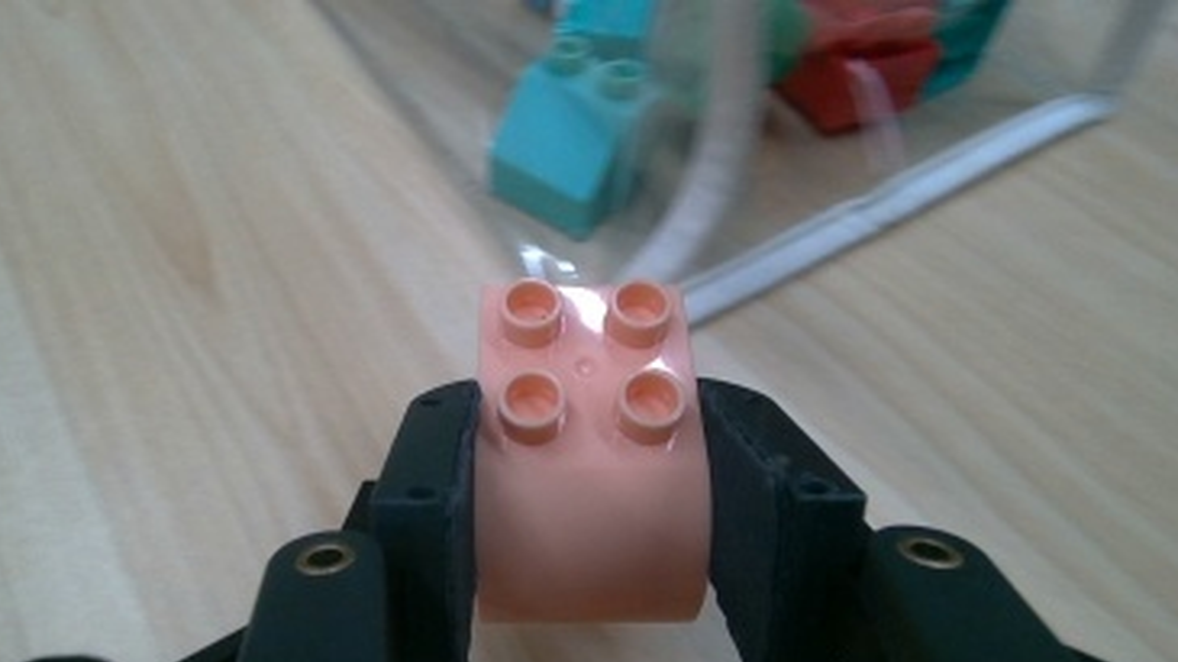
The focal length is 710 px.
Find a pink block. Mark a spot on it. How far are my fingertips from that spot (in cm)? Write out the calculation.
Where the fingertips would meet: pixel (584, 429), depth ≈ 11.2 cm
Pink block: pixel (592, 469), depth ≈ 8.1 cm
Ahead = object depth − fingertip depth = 8.1 − 11.2 = -3.1 cm
Right of the fingertips ≈ -0.1 cm
Down from the fingertips ≈ 0.3 cm
Distance = √(ahead² + right² + down²) = √((-3.1)² + (-0.1)² + 0.3²) = 3.1 cm
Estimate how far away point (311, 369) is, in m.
0.159
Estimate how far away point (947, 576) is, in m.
0.062
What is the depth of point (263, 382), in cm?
15.6
